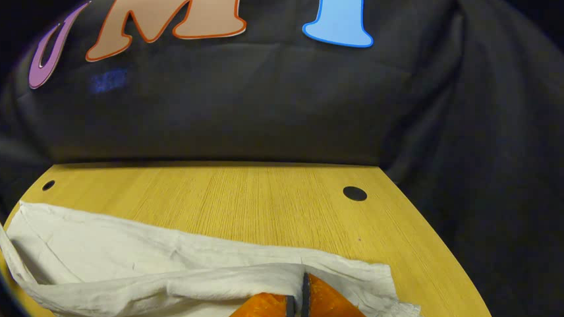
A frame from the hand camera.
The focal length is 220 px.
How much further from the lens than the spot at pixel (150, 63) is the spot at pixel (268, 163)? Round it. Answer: About 19 cm
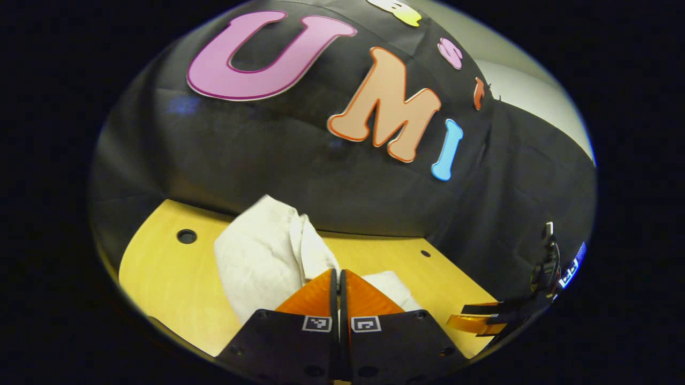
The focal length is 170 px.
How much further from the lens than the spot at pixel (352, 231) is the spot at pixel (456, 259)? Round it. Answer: About 16 cm
